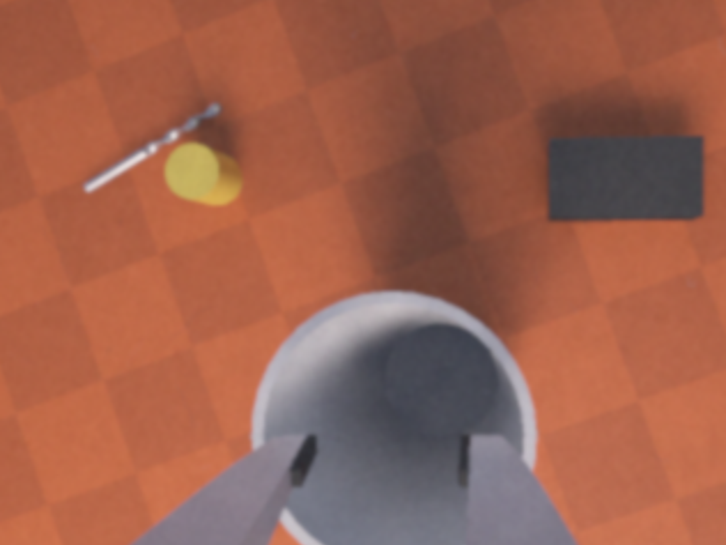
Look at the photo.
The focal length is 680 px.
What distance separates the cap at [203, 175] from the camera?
0.276 meters

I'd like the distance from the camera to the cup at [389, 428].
0.260 meters

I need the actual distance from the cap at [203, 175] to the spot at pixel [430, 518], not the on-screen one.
0.156 meters

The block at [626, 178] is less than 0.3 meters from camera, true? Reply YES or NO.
YES

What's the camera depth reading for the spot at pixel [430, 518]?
0.199 meters

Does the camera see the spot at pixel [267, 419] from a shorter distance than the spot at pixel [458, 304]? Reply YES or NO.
YES

